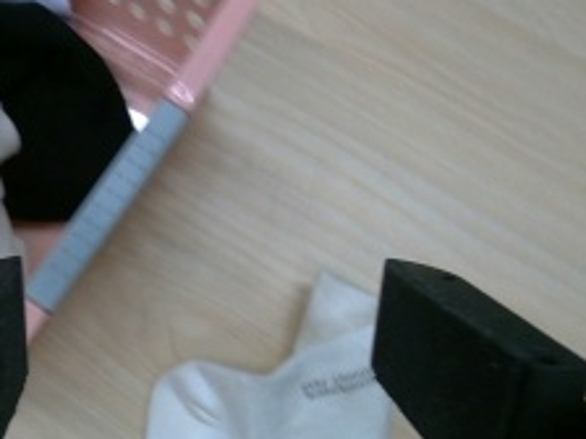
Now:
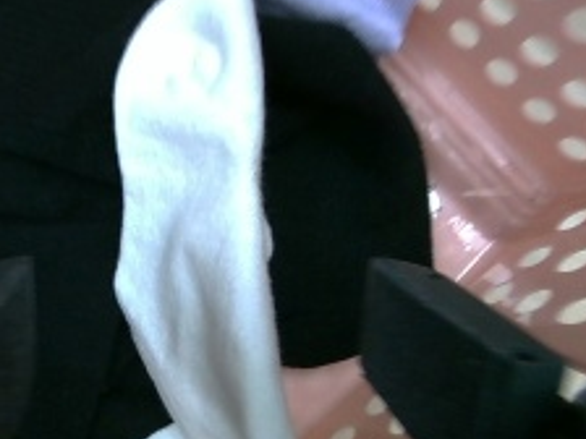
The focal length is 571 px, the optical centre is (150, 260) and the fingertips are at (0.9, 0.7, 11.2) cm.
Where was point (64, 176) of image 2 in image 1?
out of view
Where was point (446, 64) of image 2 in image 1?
[113, 18]
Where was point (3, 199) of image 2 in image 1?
out of view
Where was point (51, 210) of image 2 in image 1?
out of view
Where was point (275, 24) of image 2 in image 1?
out of view
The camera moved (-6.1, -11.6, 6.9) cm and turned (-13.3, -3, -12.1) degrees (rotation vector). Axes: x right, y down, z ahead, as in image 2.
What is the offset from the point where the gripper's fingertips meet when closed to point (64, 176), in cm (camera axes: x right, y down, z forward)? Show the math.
Match in image 1: out of view, so can't triangulate
Depth ≈ 15.9 cm
Right of the camera = (x - centre x) * depth / focal length = (64 - 150) * 15.9 / 571 = -2.4 cm
Down from the camera = (y - centre y) * depth / focal length = (176 - 260) * 15.9 / 571 = -2.3 cm
Offset = (right, down, depth) - fingertips = (-2.4, -2.3, 15.9) - (0.9, 0.7, 11.2) = (-3.3, -3.0, 4.7) cm
If I closed now, would that point be between the fingertips? no
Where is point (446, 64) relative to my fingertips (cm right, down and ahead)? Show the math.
Match in image 1: (113, 18)
Lens distortion: small
Corrected for the turn = (113, 18) rotated by (13.3, 3, 12.1) degrees = (214, -158)
Disparity in x = 214 - 446 = -232 px
Pixels from centre = 214 - 150 = 64 px
Depth = (focal length * move right - pixels from centre * move ahead) / disparity = (571 * (-6.1) - 64 * 6.9) / (-232) = (-3483.1 - 441.6) / (-232) = -3924.7 / (-232) = 16.9 cm
Right of the camera = (x - centre x) * depth / focal length = (446 - 150) * 16.9 / 571 = 8.8 cm
Down from the camera = (y - centre y) * depth / focal length = (64 - 260) * 16.9 / 571 = -5.8 cm
Offset = (right, down, depth) - fingertips = (8.8, -5.8, 16.9) - (0.9, 0.7, 11.2) = (7.9, -6.5, 5.7) cm
If I closed now, would that point be between the fingertips? no
